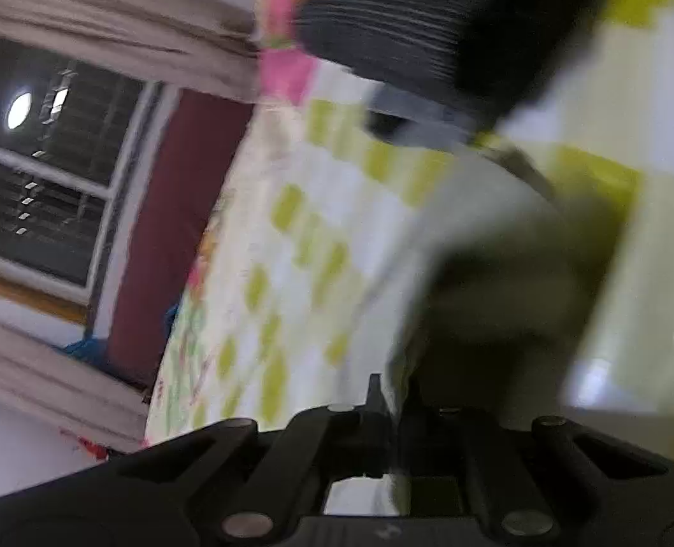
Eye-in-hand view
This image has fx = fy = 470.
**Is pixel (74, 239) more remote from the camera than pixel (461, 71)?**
yep

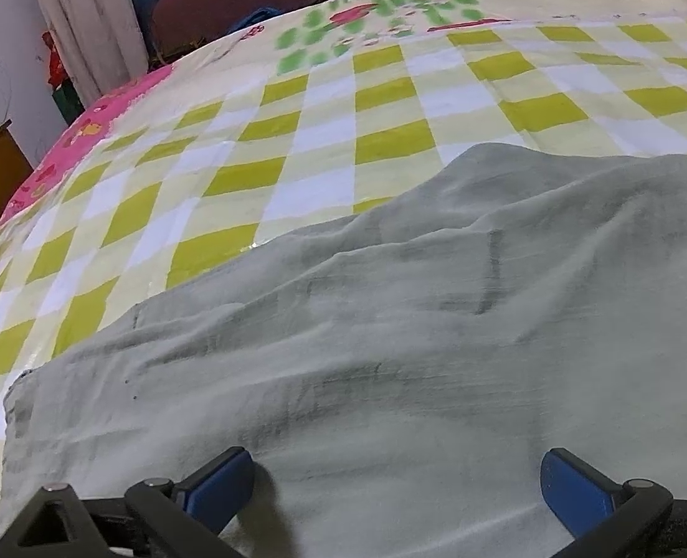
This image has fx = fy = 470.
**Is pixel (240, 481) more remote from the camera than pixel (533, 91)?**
nope

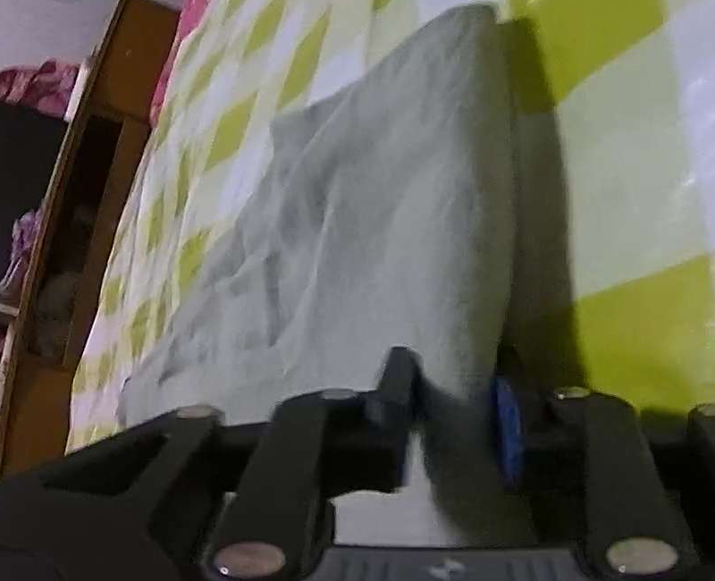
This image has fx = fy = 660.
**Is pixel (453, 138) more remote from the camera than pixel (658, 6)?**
yep

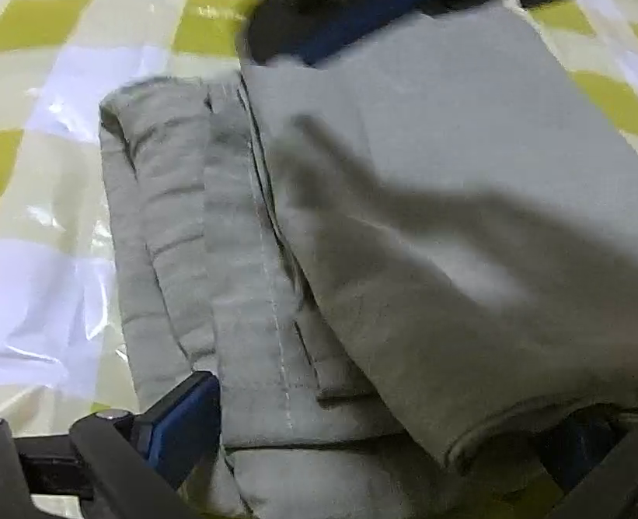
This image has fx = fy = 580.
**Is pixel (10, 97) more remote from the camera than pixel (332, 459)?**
yep

